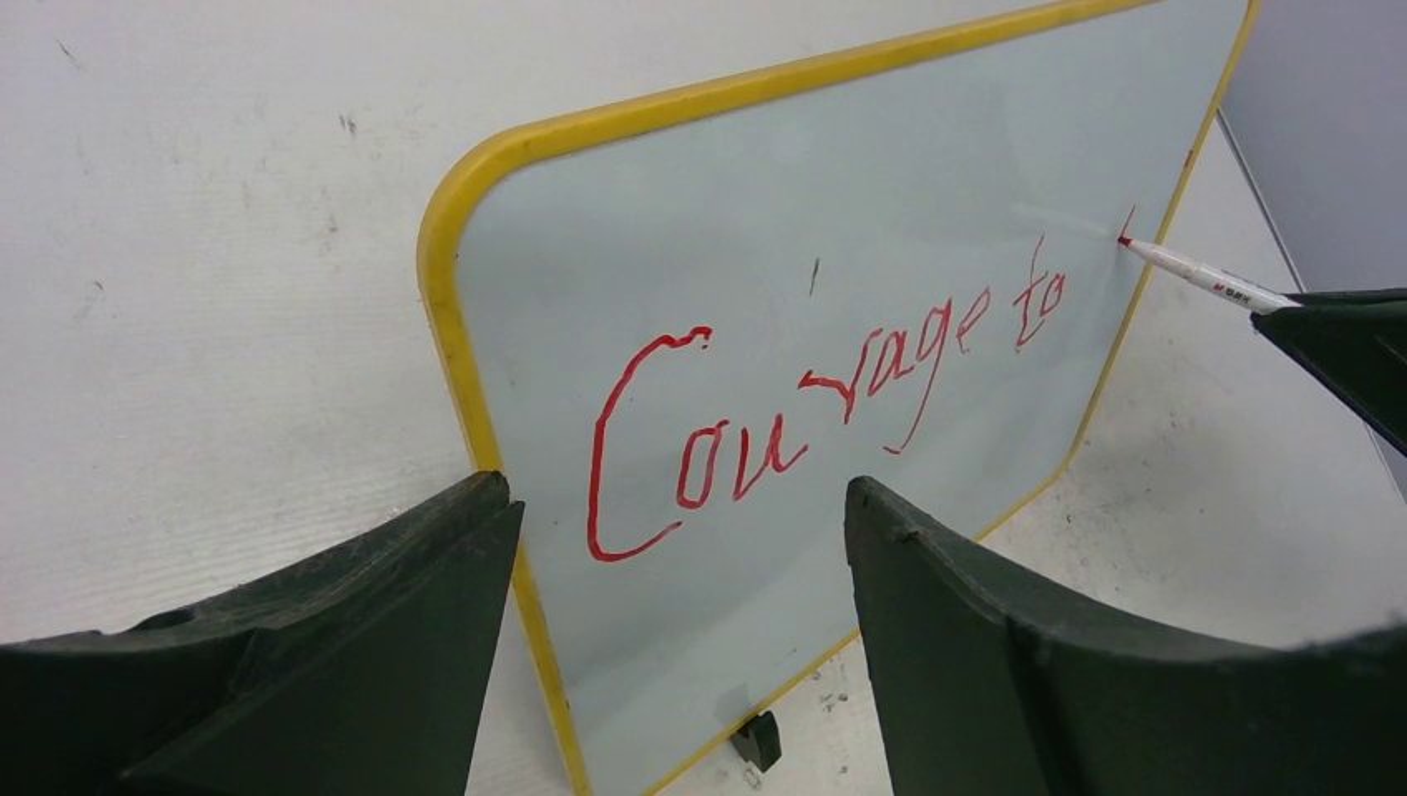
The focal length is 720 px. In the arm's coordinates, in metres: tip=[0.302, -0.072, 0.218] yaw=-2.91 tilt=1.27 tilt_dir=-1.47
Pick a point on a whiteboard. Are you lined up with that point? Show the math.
Whiteboard: at (778, 291)
Spot straight below the gripper: (605, 531)
Error right in the image ~ 0.033 m
Error up in the image ~ 0.060 m
Image right, in the arm's axes = (cos(yaw), sin(yaw)) = (cos(-2.91), sin(-2.91)) = (-0.973, -0.230)
Image up, in the arm's axes = (-sin(yaw), cos(yaw)) = (0.230, -0.973)
Move = error right * image right + error up * image up = 0.033 * (-0.973, -0.230) + 0.060 * (0.230, -0.973) = (-0.018, -0.066) m
Target = tip + move = (0.302, -0.072) + (-0.018, -0.066) = (0.284, -0.138) m
Distance to move = sqrt((-0.018)**2 + (-0.066)**2) = 0.068 m
Lined up (within 0.02 m)? 0.068 >= 0.02, so no
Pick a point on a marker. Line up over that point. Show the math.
Marker: at (1213, 281)
Spot straight below the gripper: (605, 531)
Error right in the image ~ 0.255 m
Error up in the image ~ 0.125 m
Image right, in the arm's axes = (cos(yaw), sin(yaw)) = (cos(-2.91), sin(-2.91)) = (-0.973, -0.230)
Image up, in the arm's axes = (-sin(yaw), cos(yaw)) = (0.230, -0.973)
Move = error right * image right + error up * image up = 0.255 * (-0.973, -0.230) + 0.125 * (0.230, -0.973) = (-0.219, -0.180) m
Target = tip + move = (0.302, -0.072) + (-0.219, -0.180) = (0.083, -0.252) m
Distance to move = sqrt((-0.219)**2 + (-0.180)**2) = 0.283 m
Lined up before the move (within 0.02 m)? 0.283 >= 0.02, so no
